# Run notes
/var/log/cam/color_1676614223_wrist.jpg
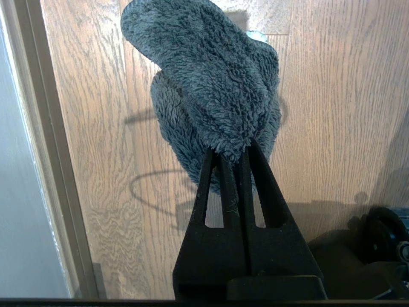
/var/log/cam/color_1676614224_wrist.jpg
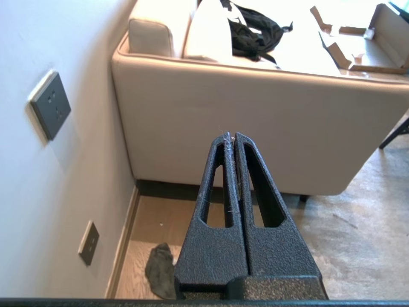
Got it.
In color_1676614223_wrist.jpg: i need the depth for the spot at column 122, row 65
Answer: 442 mm
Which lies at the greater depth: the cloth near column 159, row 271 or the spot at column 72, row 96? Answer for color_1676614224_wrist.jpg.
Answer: the cloth near column 159, row 271
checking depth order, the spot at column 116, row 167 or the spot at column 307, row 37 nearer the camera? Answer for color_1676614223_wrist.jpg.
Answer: the spot at column 307, row 37
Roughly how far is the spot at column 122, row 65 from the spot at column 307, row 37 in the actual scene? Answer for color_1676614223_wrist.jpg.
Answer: 288 mm
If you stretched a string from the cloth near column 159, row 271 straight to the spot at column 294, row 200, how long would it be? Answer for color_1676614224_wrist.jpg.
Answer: 666 mm
